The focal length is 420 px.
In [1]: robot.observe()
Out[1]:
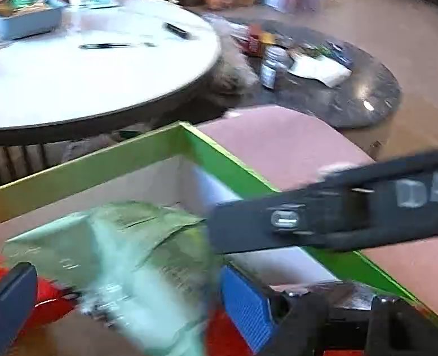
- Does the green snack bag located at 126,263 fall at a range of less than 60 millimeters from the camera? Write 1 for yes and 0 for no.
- 0
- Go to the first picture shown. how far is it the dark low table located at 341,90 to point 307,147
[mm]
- 615 millimeters
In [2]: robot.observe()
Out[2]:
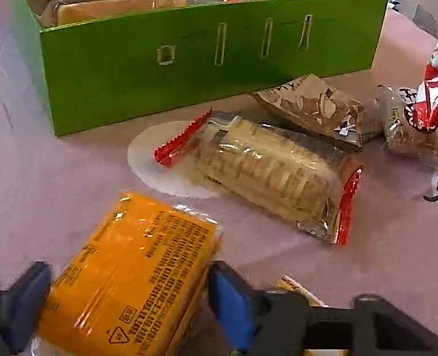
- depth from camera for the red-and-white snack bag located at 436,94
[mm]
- 209 millimeters
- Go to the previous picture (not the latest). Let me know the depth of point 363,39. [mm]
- 2502 millimeters
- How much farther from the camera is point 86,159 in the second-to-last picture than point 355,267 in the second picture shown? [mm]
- 33 millimeters
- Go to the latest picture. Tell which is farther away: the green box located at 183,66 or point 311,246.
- The green box located at 183,66
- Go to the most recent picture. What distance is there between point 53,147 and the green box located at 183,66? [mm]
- 91 millimeters
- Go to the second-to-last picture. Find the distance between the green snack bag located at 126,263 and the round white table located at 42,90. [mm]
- 579 millimeters
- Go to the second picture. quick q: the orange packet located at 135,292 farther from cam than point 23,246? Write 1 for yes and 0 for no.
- 0
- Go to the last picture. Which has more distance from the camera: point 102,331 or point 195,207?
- Point 195,207
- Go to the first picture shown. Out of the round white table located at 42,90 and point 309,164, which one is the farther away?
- The round white table located at 42,90
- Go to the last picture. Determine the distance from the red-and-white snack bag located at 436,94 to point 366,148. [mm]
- 63 millimeters
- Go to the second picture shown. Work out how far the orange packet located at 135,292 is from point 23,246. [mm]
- 82 millimeters
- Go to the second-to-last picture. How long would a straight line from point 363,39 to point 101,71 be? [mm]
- 2249 millimeters
